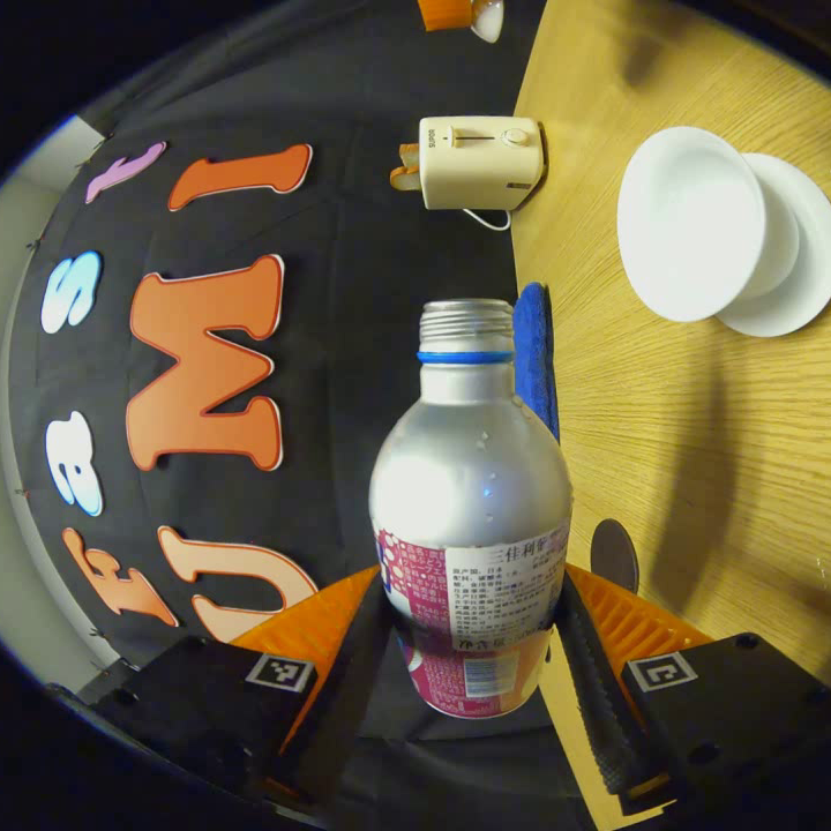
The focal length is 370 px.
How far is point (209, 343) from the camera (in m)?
0.465
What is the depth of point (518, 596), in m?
0.093
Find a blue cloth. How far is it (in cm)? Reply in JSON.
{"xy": [534, 309], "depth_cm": 43.9}
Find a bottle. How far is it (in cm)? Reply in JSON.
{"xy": [468, 494], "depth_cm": 8.7}
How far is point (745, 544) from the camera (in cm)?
13.4
